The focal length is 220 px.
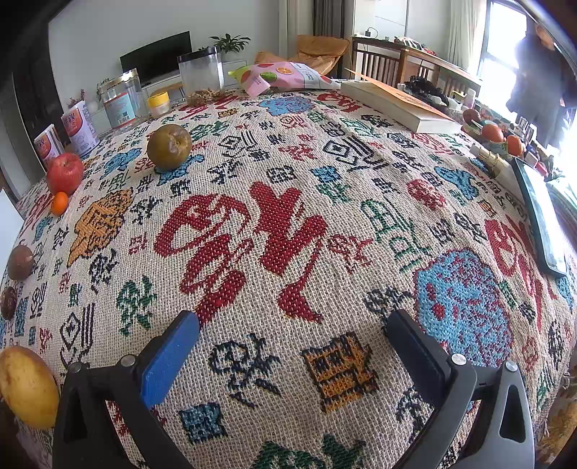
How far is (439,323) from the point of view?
103mm

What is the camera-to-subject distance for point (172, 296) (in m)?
0.119

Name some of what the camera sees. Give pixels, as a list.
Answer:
- yellow apple (26, 388)

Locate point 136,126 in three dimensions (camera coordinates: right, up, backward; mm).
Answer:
(-318, 249, -320)

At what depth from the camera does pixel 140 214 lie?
16.1cm

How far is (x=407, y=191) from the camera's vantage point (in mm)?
172

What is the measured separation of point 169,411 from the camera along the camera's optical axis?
0.078 m

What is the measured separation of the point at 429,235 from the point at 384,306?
2.82 inches

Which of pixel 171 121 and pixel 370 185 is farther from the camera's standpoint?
pixel 171 121

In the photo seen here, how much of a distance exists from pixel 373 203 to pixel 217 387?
161mm

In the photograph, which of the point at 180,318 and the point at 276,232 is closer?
the point at 180,318

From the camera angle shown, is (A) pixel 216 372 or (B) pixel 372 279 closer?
(A) pixel 216 372

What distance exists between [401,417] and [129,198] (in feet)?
0.912

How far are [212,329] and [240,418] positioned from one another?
49 millimetres

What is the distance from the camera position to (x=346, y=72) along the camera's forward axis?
1.710 metres

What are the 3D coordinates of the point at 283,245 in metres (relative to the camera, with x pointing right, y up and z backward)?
(-0.005, 0.002, -0.139)

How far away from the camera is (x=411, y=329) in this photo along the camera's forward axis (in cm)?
8.4

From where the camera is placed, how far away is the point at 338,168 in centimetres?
18.9
